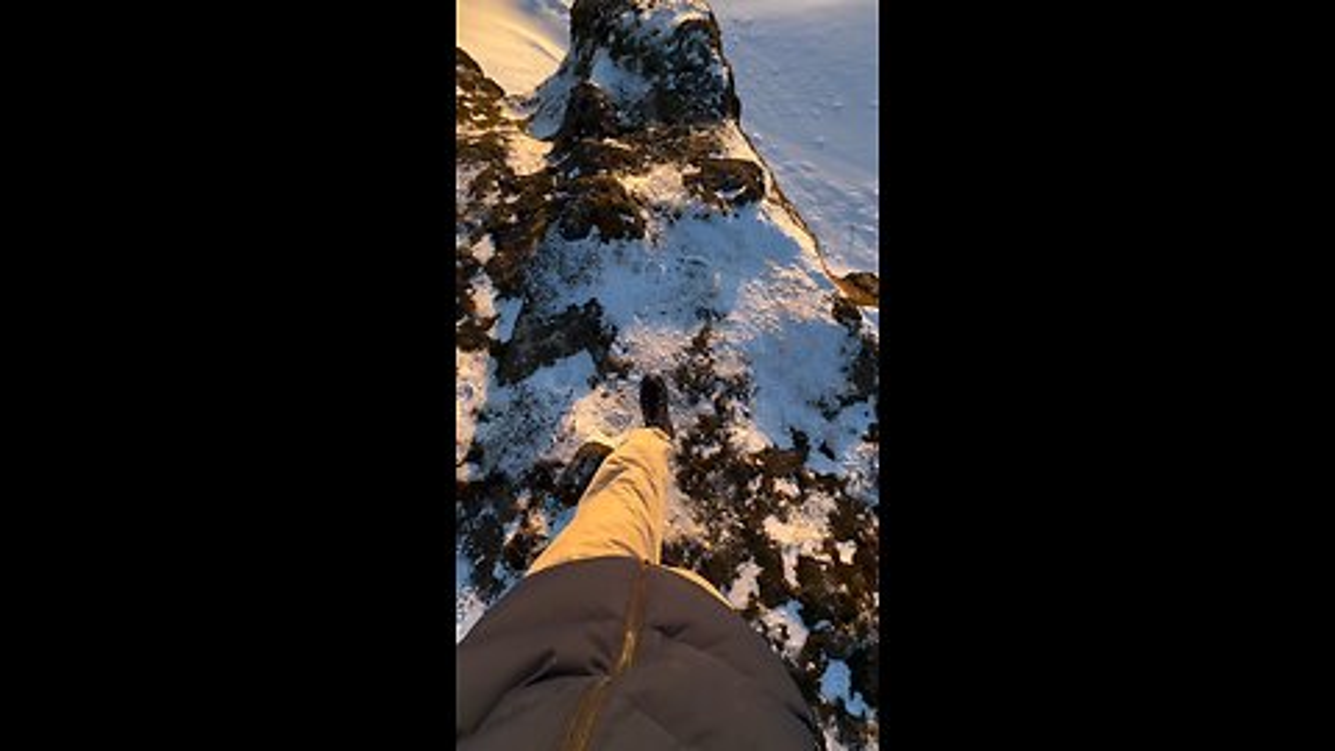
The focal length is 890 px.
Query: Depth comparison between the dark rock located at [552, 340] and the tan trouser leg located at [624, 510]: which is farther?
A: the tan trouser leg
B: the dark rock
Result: B
